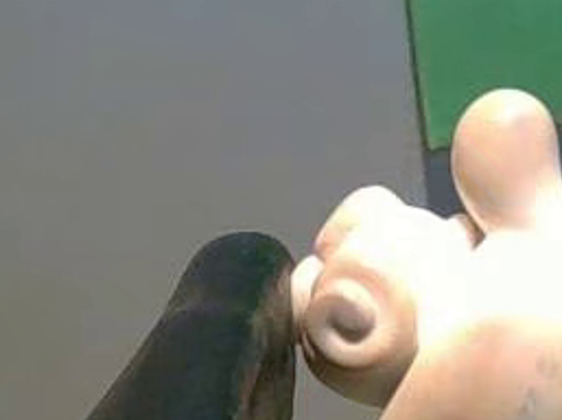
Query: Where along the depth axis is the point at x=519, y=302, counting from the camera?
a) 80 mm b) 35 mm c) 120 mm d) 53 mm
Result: a)
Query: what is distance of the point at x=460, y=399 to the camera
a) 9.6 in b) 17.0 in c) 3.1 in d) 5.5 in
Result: c)
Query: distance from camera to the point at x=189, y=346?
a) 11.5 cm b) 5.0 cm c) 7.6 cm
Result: c)
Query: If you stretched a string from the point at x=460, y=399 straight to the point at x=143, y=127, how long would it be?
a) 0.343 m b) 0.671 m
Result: a)
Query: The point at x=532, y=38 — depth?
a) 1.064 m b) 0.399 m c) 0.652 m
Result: b)
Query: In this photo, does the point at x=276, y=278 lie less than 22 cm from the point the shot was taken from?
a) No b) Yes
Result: b)
